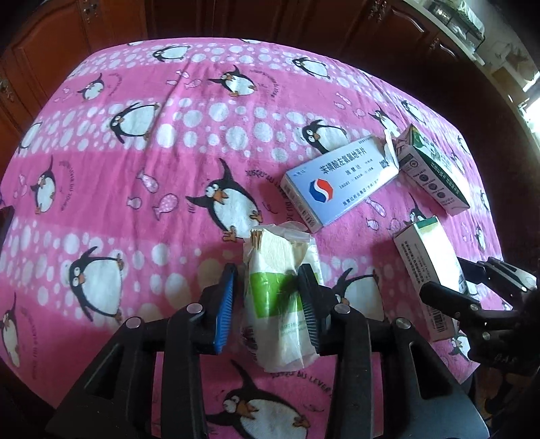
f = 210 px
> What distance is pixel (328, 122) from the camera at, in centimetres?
Depth: 19.1 cm.
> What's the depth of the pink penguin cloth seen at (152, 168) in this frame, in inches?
Looks like 5.5 in.
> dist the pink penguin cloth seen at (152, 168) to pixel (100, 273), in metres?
Around 0.088 m, point to point.
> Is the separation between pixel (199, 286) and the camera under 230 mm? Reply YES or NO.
YES.
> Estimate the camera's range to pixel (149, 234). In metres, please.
I'd say 0.126 m.
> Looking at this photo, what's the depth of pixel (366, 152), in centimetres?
Approximately 16.2 cm.
